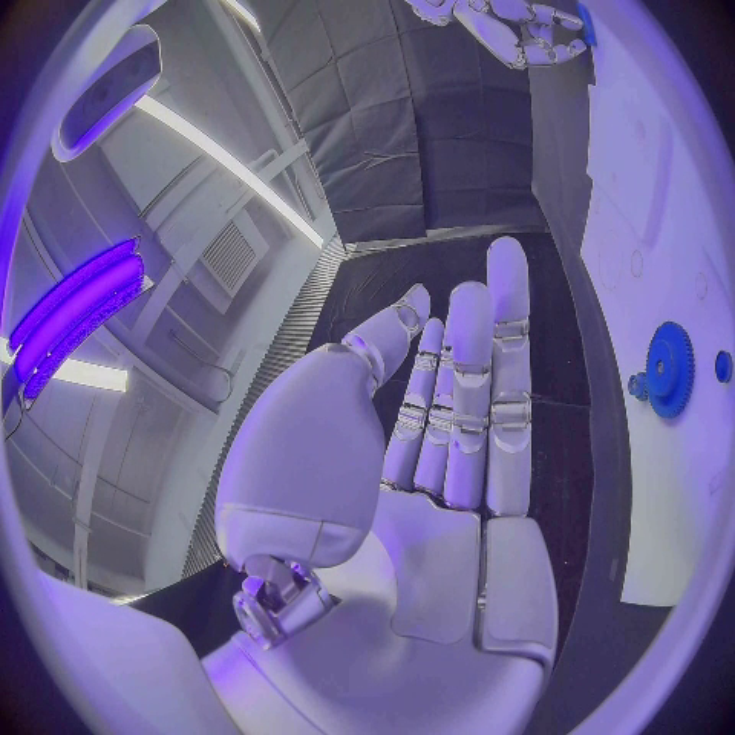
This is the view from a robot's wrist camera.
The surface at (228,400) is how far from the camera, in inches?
48.3 inches

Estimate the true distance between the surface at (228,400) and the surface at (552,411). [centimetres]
175.1 centimetres

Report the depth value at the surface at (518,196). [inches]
31.4 inches

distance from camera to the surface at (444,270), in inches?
38.7 inches

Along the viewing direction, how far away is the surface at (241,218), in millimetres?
1532 millimetres

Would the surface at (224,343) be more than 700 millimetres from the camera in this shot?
yes

